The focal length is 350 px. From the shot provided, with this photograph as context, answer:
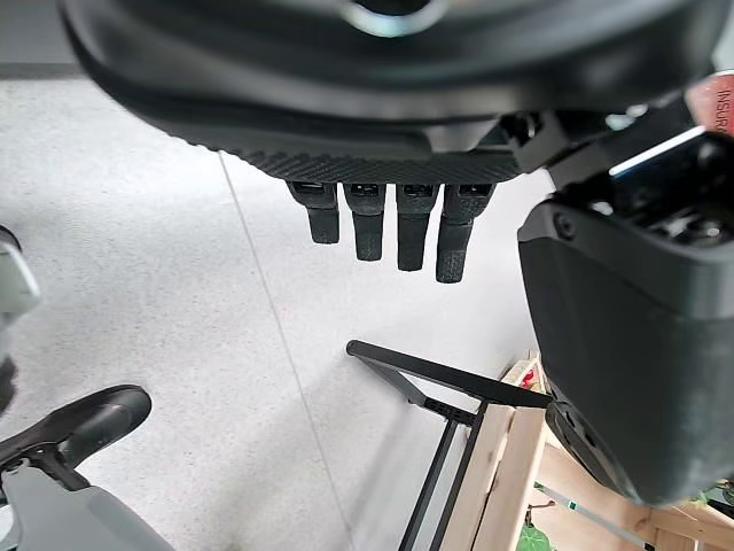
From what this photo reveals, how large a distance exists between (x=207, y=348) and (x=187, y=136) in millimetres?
528

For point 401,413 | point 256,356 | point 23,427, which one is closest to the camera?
point 23,427

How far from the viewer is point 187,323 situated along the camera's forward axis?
19.61 inches

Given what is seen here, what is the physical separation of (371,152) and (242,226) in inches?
20.90

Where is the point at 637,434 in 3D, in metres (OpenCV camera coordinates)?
(0.048, 0.028, 0.066)

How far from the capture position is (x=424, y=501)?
2.552 ft

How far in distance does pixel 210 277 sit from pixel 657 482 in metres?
0.551

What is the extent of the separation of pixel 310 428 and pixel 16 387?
0.421 m

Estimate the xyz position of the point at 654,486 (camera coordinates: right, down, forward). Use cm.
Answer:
(5.1, 3.8, 6.5)

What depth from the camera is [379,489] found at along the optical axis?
82.6cm

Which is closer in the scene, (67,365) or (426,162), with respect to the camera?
(426,162)

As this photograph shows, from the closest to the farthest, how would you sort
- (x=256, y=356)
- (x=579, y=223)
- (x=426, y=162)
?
(x=579, y=223)
(x=426, y=162)
(x=256, y=356)

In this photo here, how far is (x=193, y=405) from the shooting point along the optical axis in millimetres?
510

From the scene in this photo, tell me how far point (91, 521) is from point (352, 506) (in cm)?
62.0

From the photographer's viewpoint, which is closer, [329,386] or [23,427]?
[23,427]

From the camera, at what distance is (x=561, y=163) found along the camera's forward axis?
0.209 feet

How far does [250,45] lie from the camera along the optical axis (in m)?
0.045

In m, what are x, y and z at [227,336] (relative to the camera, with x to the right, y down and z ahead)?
(-0.246, 0.078, 0.538)

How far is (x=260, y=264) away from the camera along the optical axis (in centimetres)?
56.8

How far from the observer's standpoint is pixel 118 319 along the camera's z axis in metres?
0.444

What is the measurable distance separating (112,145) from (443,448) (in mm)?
835

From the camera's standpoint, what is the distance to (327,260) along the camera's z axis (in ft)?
2.184

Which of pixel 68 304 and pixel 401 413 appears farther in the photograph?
pixel 401 413
